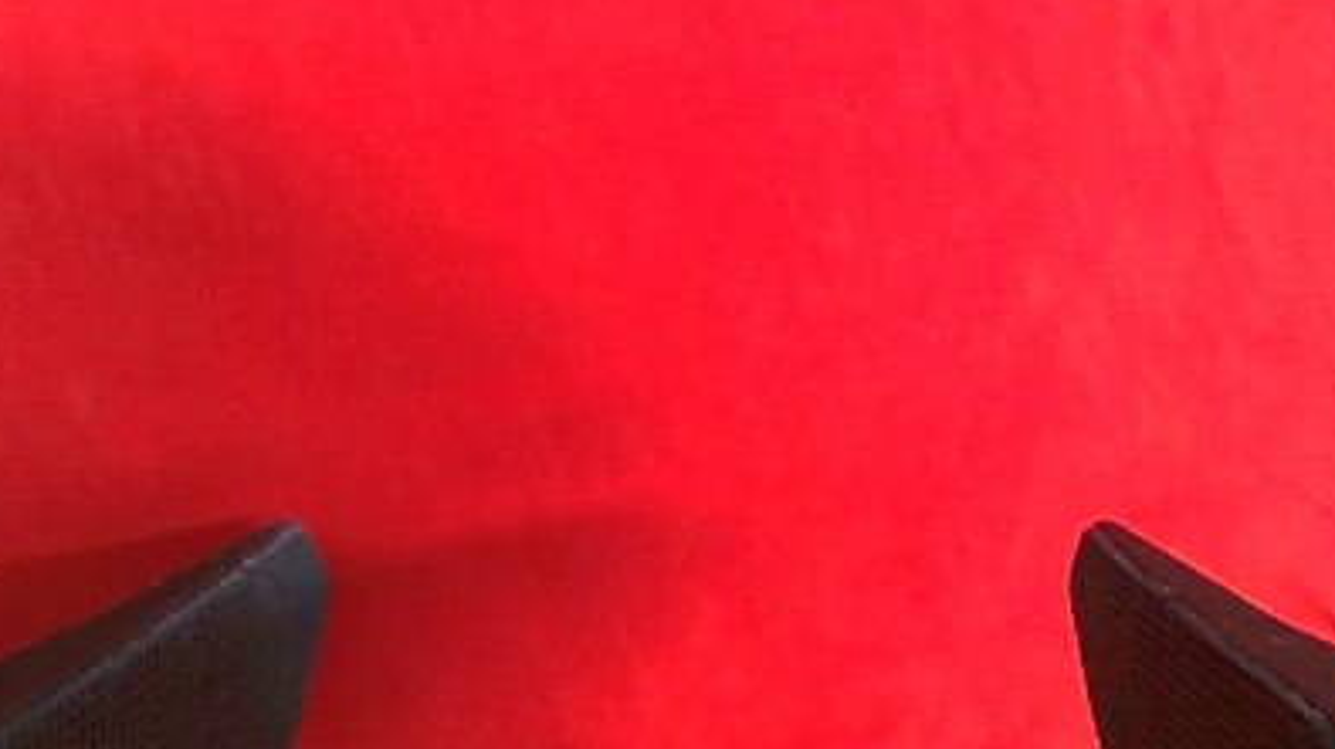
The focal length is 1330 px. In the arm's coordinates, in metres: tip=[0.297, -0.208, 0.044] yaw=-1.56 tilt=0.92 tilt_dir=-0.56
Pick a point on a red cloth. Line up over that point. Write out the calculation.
Red cloth: at (692, 99)
Spot straight below the gripper: (568, 506)
Gap right in the picture ≈ 0.019 m
Gap up in the picture ≈ 0.052 m
Picture right, in the arm's axes = (cos(yaw), sin(yaw)) = (cos(-1.56), sin(-1.56)) = (0.011, -1.000)
Picture up, in the arm's axes = (-sin(yaw), cos(yaw)) = (1.000, 0.011)
Move = gap right · picture right + gap up · picture up = 0.019 · (0.011, -1.000) + 0.052 · (1.000, 0.011) = (0.052, -0.018) m
New position = tip + move = (0.297, -0.208) + (0.052, -0.018) = (0.349, -0.226) m
Length of the move = √(0.052² + (-0.018)²) = 0.055 m
Lined up to begin with (within 0.02 m)? 0.055 ≥ 0.02, so no
